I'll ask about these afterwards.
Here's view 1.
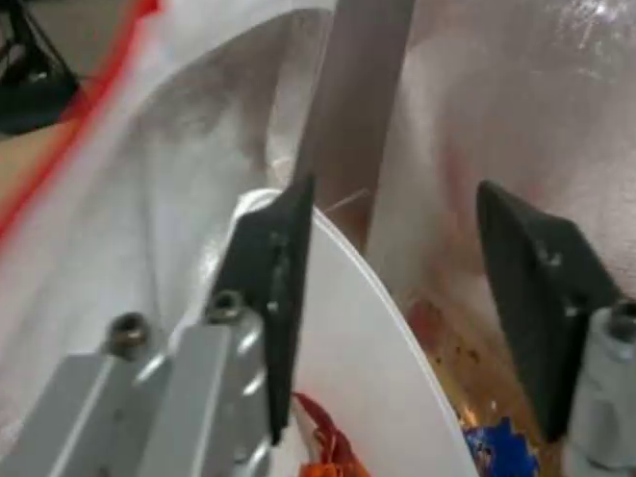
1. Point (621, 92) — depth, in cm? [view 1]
19.2
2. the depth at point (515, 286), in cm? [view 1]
10.4
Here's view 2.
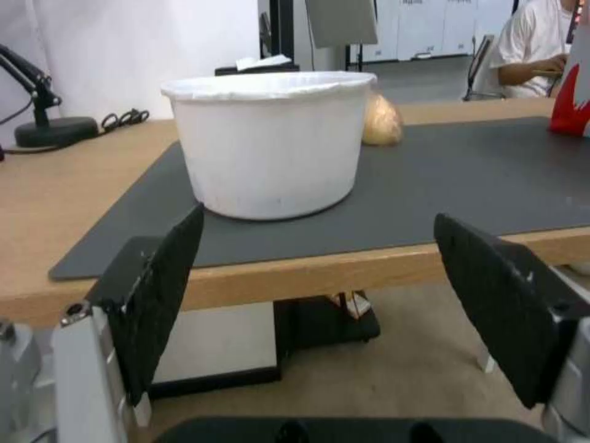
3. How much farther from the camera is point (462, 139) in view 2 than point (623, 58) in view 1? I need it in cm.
33.2
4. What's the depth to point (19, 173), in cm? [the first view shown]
52.1
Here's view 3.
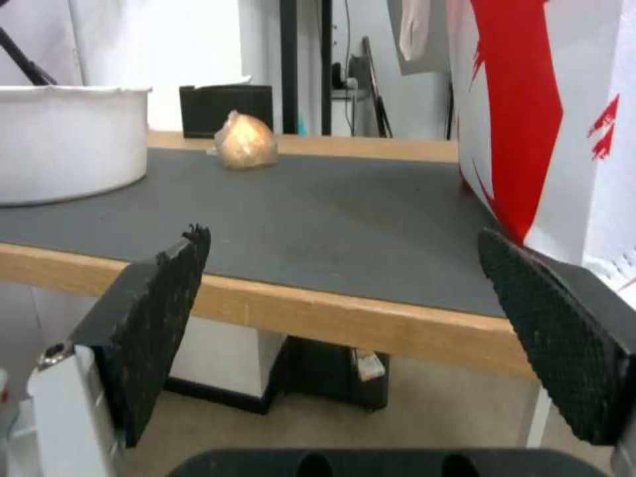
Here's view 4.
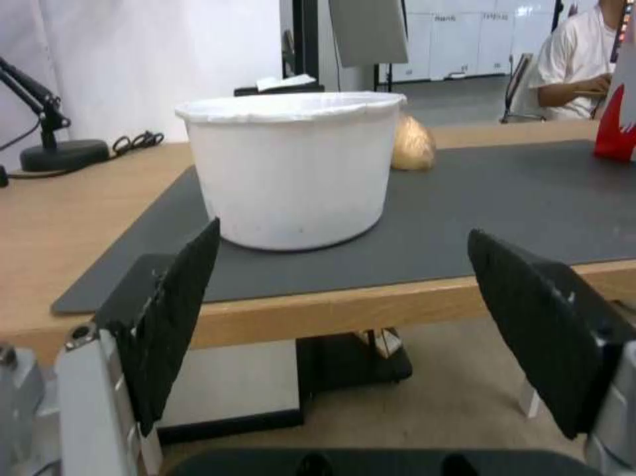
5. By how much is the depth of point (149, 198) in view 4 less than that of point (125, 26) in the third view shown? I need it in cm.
48.0
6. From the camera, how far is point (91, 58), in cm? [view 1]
226.9
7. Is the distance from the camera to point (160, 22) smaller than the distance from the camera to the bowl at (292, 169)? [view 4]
no
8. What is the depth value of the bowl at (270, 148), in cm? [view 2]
25.7
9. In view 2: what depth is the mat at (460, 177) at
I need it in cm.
38.0
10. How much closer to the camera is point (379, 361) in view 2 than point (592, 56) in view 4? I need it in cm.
62.3
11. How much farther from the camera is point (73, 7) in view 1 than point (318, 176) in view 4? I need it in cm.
228.2
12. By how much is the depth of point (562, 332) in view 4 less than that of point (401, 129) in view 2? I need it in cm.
42.3
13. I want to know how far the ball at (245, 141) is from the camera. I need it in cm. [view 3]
49.0
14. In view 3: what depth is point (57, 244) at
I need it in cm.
29.3
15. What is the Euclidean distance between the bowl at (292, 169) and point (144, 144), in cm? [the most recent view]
65.7
